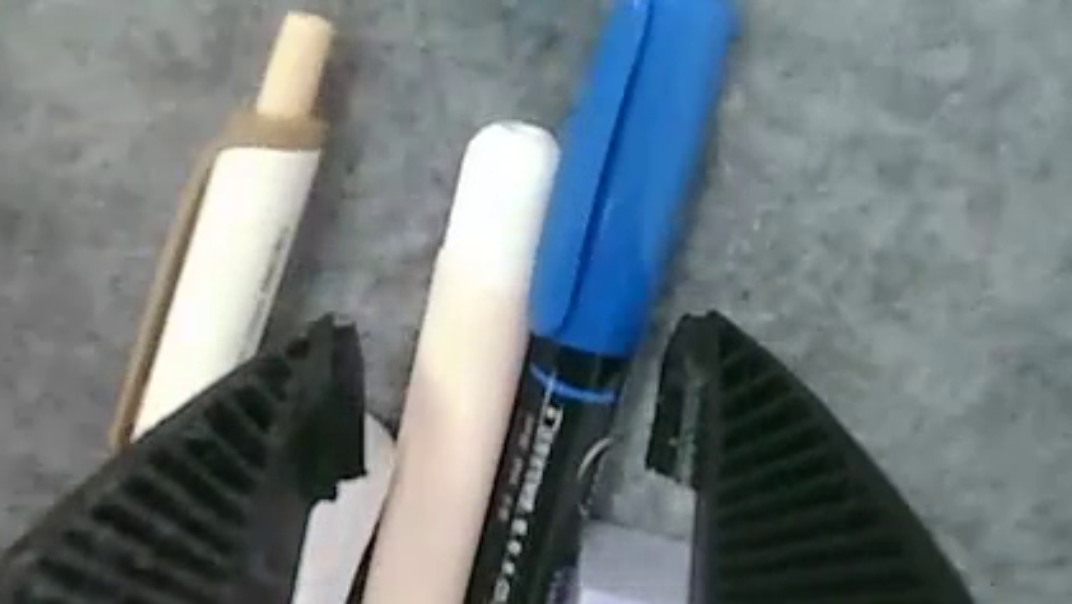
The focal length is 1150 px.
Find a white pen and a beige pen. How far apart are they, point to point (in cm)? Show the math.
White pen: at (462, 345), depth ~ 12.6 cm
Beige pen: at (245, 243), depth ~ 12.4 cm
Difference across the image ~ 2.6 cm
Depth difference = 12.6 - 12.4 = 0.2 cm
Total distance = sqrt(difference across the image**2 + depth difference**2) = sqrt(2.6**2 + 0.2**2) = 2.6 cm
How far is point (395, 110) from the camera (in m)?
0.128
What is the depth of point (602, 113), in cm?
11.8
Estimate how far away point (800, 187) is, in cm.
12.6
